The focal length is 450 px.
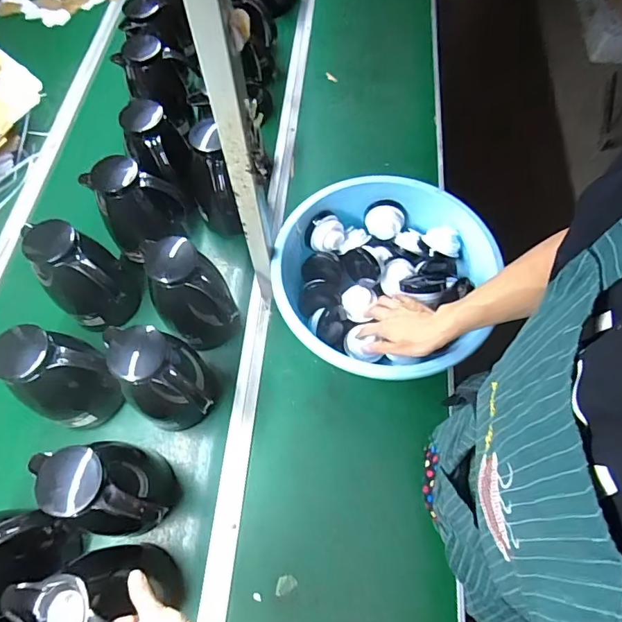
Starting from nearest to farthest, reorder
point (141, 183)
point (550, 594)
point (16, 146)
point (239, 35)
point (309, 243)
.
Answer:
1. point (550, 594)
2. point (239, 35)
3. point (141, 183)
4. point (309, 243)
5. point (16, 146)

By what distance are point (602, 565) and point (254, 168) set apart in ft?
1.590

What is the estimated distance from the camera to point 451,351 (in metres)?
0.660

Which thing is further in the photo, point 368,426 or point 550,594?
point 368,426

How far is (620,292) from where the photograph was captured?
0.261 metres

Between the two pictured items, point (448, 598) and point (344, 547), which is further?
point (344, 547)

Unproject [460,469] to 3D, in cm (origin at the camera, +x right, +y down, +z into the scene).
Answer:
(18.5, 19.5, 55.8)

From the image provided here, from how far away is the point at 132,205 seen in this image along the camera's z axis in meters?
0.821

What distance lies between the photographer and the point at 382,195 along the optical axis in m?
0.830

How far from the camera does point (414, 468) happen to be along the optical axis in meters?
0.691

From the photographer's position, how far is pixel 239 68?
0.442 meters

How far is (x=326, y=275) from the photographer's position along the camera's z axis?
2.741 ft

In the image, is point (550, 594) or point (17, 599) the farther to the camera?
point (17, 599)

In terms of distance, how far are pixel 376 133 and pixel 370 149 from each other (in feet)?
0.160

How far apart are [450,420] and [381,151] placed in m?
0.977

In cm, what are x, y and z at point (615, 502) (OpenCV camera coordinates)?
(15.2, 9.6, 22.8)

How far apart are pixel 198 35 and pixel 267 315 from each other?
0.523m

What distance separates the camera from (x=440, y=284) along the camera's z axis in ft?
2.385

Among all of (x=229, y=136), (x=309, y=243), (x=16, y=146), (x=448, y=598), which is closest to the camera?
(x=229, y=136)

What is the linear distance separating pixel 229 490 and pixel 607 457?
0.611 m

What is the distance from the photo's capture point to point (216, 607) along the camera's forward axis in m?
0.638

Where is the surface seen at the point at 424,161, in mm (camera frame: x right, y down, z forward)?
(351, -464, 1388)

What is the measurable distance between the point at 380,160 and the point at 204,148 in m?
0.756
